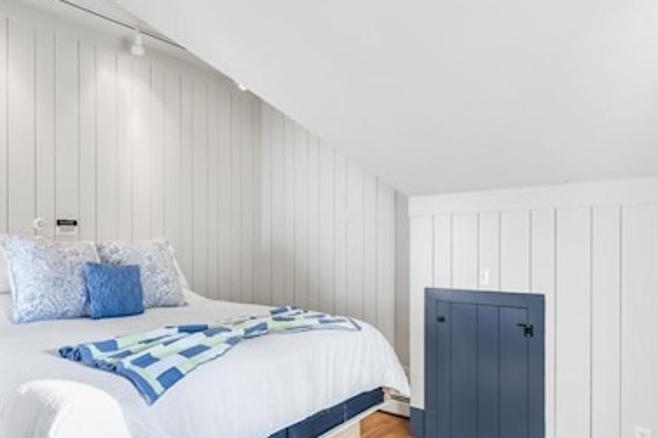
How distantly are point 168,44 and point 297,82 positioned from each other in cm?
160

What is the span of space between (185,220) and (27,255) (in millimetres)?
1611

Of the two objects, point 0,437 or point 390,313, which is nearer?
point 0,437

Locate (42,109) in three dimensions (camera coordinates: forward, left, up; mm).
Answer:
(3022, 1831, 700)

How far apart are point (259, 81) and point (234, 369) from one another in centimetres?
165

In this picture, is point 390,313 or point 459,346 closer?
point 459,346

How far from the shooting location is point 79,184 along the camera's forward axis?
10.5ft

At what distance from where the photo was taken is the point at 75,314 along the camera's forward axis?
7.84 ft

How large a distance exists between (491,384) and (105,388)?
2.30 metres

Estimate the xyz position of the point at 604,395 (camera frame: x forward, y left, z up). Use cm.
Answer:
(265, -138, -90)

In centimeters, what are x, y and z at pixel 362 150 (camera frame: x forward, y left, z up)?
(304, -18, 40)

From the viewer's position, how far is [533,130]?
253cm

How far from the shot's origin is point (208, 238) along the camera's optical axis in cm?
412

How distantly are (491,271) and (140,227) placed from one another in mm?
2419

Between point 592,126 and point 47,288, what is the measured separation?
8.83 ft

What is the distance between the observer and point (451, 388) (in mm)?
3098

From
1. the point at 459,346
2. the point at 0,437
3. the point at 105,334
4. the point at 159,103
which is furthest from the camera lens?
the point at 159,103

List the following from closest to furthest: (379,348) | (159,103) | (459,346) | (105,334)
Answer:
(105,334) → (379,348) → (459,346) → (159,103)

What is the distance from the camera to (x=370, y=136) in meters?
2.90

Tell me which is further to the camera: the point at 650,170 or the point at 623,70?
the point at 650,170

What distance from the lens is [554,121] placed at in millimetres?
2444

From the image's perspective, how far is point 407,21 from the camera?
2.15m

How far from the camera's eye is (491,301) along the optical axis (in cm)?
300
